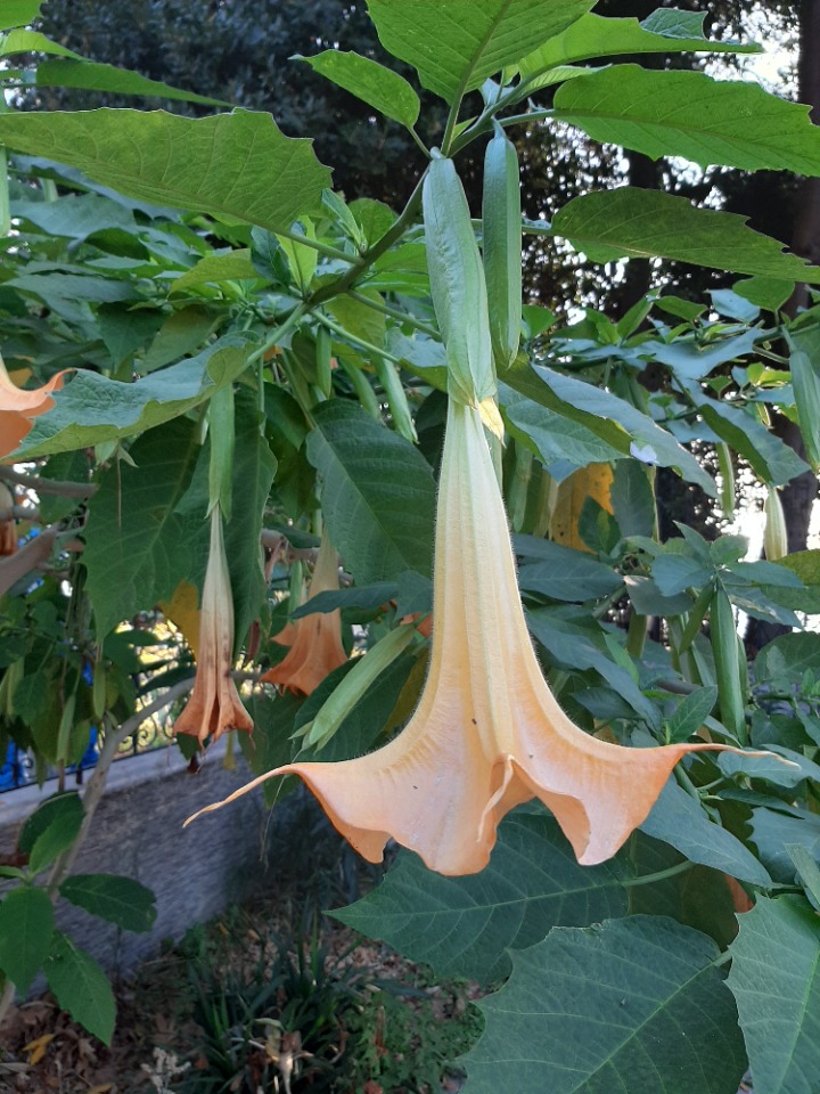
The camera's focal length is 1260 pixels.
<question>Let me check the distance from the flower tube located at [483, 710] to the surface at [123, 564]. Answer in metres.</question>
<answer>0.344 m</answer>
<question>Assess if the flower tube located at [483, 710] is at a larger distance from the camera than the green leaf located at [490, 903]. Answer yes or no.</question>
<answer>no</answer>
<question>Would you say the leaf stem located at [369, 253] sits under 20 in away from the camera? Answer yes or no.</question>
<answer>no</answer>
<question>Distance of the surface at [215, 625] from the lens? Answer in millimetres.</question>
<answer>638 mm</answer>
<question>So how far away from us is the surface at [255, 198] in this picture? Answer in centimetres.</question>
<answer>54.3 cm</answer>
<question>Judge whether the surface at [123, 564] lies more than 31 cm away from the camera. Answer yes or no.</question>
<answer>yes</answer>
